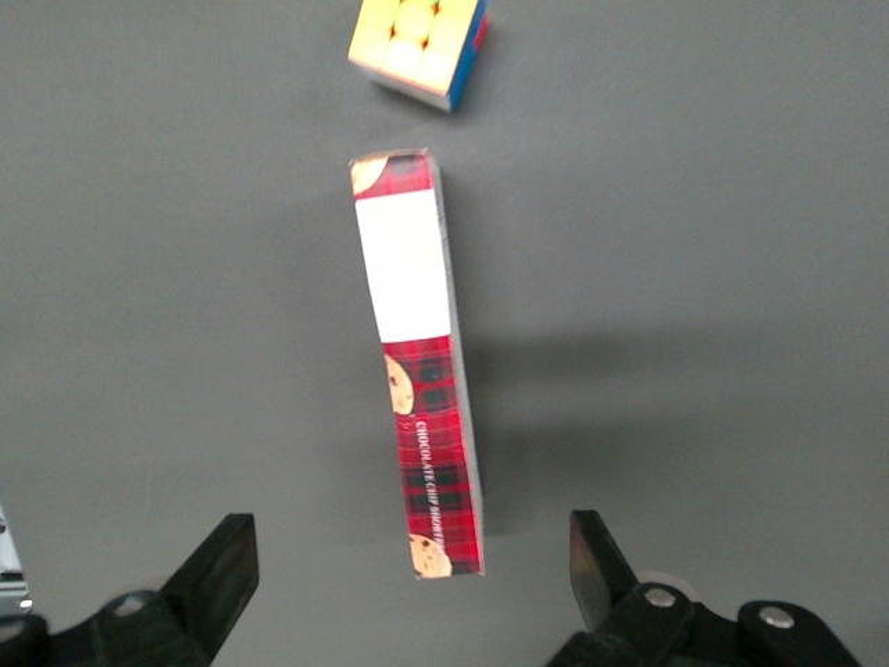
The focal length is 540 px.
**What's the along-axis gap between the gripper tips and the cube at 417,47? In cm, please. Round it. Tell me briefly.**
Roughly 15 cm.

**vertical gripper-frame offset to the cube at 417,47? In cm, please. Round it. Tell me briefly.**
Should be 18 cm up.

